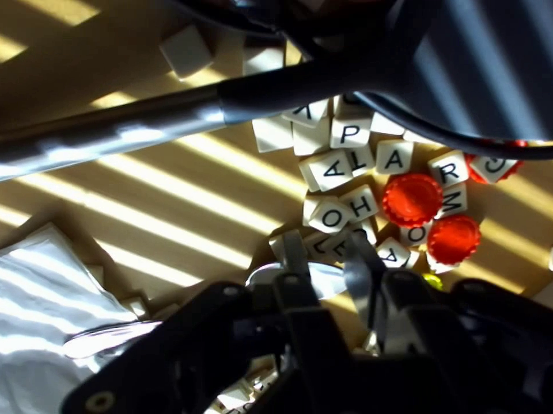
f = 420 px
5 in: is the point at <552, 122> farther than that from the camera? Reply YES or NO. YES.
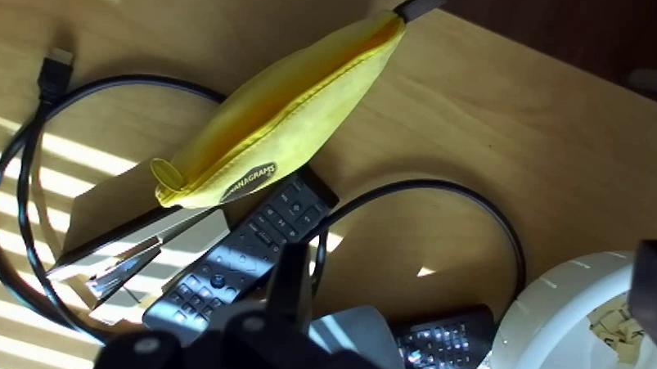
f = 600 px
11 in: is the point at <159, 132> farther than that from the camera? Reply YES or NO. YES.
